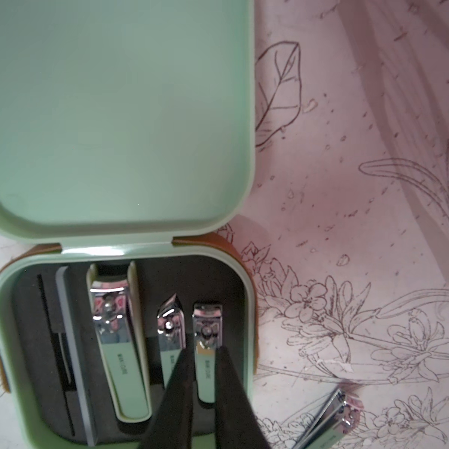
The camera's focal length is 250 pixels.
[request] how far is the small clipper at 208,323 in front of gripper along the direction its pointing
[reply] 1.8 cm
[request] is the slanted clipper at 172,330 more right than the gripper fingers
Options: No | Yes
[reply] No
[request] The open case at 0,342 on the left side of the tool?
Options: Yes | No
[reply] Yes
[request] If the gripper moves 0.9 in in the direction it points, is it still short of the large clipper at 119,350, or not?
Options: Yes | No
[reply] No
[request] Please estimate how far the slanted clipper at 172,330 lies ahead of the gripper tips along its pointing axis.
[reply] 1.7 cm
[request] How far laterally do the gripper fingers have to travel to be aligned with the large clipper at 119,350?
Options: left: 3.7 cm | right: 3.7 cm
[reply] left: 3.7 cm
